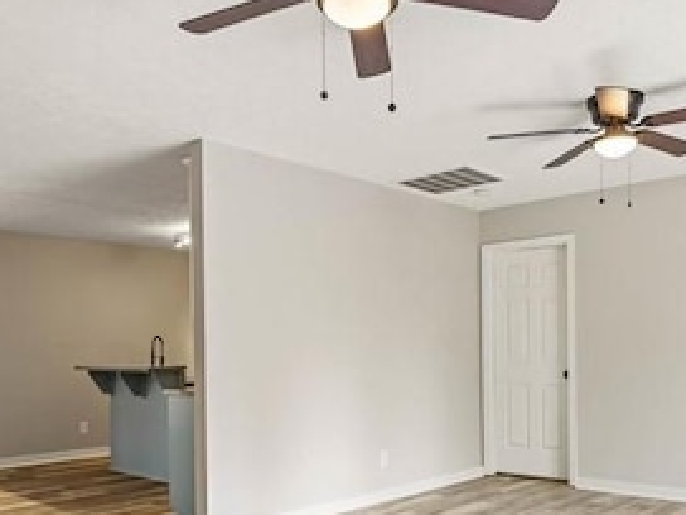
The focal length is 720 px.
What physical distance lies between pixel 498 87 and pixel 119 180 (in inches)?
128

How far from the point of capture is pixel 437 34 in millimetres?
3341

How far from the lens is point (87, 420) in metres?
8.48

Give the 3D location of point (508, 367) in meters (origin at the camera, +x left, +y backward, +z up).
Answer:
(-1.58, -6.76, -1.07)

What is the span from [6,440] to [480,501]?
5.34m

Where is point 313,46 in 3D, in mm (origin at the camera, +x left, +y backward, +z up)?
(129, -3450, 931)

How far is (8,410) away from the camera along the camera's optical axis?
25.8ft

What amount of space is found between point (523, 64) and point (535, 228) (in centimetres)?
319

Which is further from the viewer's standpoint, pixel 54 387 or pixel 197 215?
pixel 54 387

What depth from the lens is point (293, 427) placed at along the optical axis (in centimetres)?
505

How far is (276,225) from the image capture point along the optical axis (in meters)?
5.16

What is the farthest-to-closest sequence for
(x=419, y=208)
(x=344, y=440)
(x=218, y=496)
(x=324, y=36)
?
(x=419, y=208) → (x=344, y=440) → (x=218, y=496) → (x=324, y=36)

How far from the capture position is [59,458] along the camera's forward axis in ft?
26.7

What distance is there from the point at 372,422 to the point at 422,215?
1.94 m

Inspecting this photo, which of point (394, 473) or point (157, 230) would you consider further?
point (157, 230)

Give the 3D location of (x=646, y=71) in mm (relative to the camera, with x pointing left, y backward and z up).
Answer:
(-1523, -3747, 899)

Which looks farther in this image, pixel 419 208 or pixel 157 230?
pixel 157 230

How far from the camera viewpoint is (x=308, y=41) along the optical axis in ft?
11.2

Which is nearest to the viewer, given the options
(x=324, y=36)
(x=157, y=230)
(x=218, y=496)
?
(x=324, y=36)

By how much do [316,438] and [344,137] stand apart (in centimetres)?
214

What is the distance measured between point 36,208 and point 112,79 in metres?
3.56

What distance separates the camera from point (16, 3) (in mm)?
3051

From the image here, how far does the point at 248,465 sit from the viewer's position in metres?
4.71
